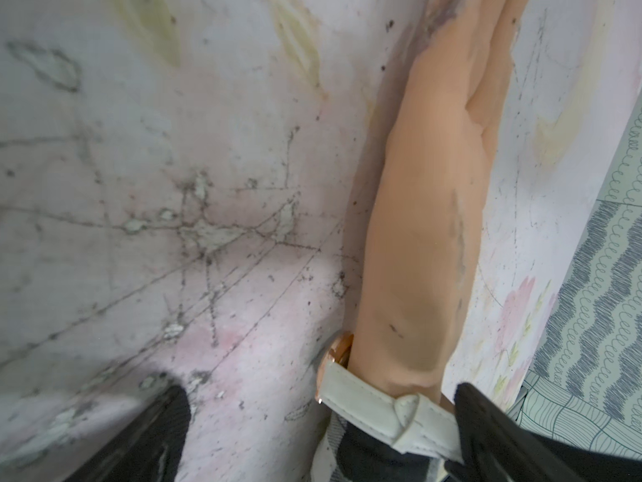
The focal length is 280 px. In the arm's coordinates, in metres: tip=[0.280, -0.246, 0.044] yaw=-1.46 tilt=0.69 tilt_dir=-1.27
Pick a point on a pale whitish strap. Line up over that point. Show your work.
Pale whitish strap: pixel (408, 421)
Going straight down, the gripper lands at: (278, 354)
Error right in the picture ≈ 0.028 m
Error up in the picture ≈ -0.015 m
Picture right, in the arm's axes = (cos(yaw), sin(yaw)) = (cos(-1.46), sin(-1.46)) = (0.111, -0.994)
Picture up, in the arm's axes = (-sin(yaw), cos(yaw)) = (0.994, 0.111)
Move = error right * picture right + error up * picture up = 0.028 * (0.111, -0.994) + (-0.015) * (0.994, 0.111) = (-0.012, -0.029) m
New position = tip + move = (0.280, -0.246) + (-0.012, -0.029) = (0.268, -0.275) m
Length of the move = sqrt((-0.012)^2 + (-0.029)^2) = 0.031 m
Lined up to begin with (within 0.02 m)? 0.031 >= 0.02, so no
